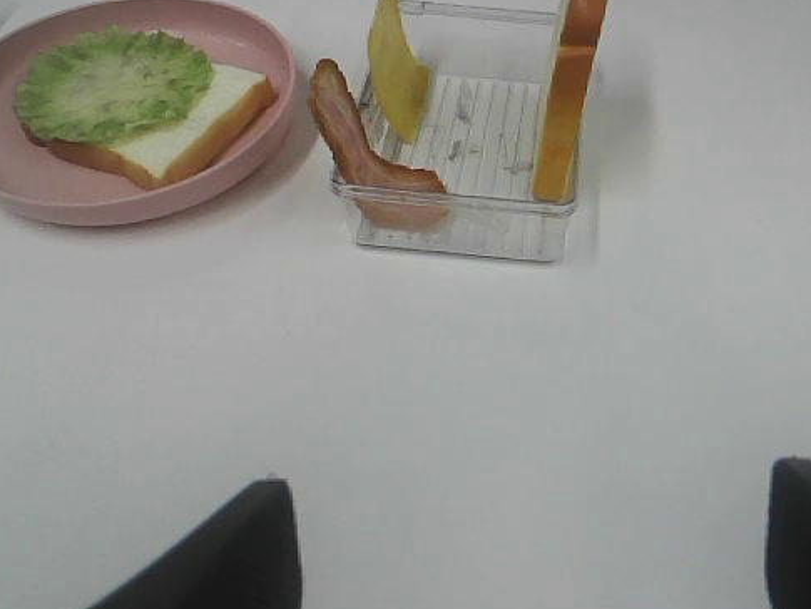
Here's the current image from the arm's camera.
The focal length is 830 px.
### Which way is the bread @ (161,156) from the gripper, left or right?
left

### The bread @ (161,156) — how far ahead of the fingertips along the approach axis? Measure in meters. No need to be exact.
0.38 m

